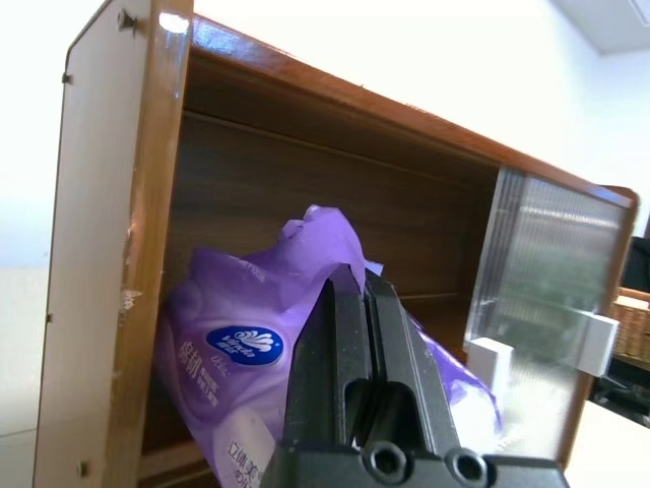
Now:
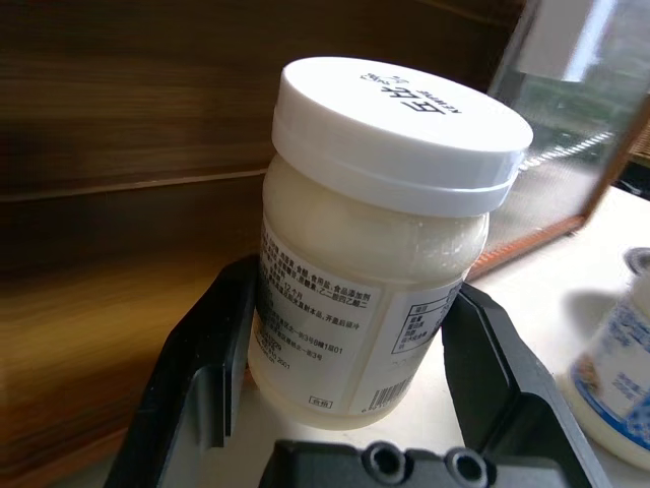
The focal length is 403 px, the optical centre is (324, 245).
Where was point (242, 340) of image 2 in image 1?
on the gripper
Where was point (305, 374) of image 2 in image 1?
out of view
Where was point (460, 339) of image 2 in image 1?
on the gripper
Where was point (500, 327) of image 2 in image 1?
out of view
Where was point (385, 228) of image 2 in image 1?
out of view
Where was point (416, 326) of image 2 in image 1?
out of view
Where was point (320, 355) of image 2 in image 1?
out of view
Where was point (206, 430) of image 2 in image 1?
on the gripper
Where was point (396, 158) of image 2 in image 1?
out of view
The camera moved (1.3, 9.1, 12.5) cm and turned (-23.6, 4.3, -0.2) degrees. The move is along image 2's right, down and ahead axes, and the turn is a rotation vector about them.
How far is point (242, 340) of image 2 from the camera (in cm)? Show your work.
In image 1: it moves with the camera, so can't triangulate
Depth by eye ≈ 8.1 cm
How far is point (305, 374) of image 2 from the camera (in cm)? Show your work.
In image 1: out of view, so can't triangulate
Depth by eye ≈ 9.6 cm
